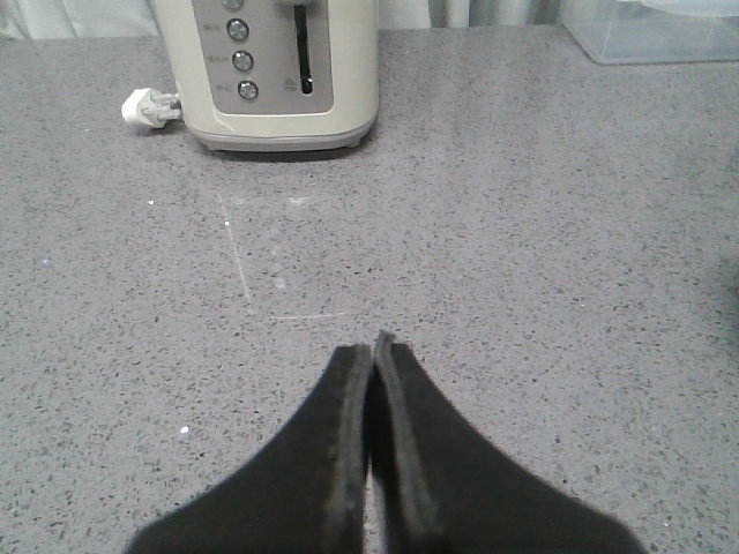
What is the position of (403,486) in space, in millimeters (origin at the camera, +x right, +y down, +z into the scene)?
(4, 30, 73)

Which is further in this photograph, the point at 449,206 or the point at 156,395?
the point at 449,206

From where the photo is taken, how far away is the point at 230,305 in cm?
33.1

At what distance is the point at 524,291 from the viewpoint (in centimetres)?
33.8

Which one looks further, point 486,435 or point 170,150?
point 170,150

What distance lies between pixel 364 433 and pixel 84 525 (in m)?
0.207

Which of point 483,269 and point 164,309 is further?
point 483,269

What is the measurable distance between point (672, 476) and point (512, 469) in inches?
8.96

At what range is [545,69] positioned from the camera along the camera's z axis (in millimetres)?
549

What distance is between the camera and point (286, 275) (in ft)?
1.145

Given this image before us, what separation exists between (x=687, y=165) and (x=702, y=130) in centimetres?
5.9

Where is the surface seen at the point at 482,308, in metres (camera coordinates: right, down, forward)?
(0.065, 0.033, 0.328)

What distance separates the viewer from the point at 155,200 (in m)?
0.404

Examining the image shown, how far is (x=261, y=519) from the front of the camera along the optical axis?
6.1 centimetres

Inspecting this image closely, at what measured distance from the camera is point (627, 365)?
29.8cm

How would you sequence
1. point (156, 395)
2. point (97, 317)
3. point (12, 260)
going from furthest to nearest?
point (12, 260) > point (97, 317) > point (156, 395)

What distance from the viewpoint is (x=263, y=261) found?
1.176 ft

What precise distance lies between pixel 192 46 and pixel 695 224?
0.353 meters

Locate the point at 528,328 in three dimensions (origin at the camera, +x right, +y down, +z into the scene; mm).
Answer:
(88, 43, 317)

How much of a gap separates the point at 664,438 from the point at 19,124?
0.523m

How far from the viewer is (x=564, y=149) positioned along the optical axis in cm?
44.9

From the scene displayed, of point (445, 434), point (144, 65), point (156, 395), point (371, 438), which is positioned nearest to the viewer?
point (445, 434)

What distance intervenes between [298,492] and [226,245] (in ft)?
1.036
